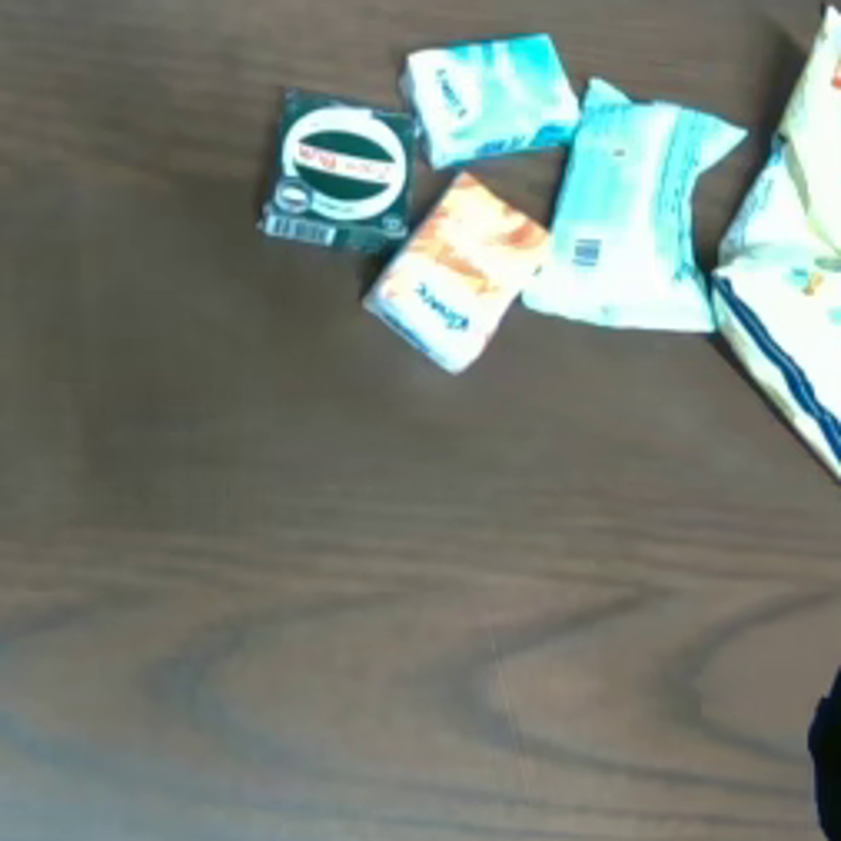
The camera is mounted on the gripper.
From the camera's angle, does the teal packet at column 486, row 88 head right if it's pushed at the green packet at column 337, row 201?
[A] no
[B] yes
Answer: [A] no
If a cloth is pulled across the picture starting from the right edge, which gets covered first: the green packet at column 337, row 201 or the teal packet at column 486, row 88?
[A] the teal packet
[B] the green packet
Answer: [A] the teal packet
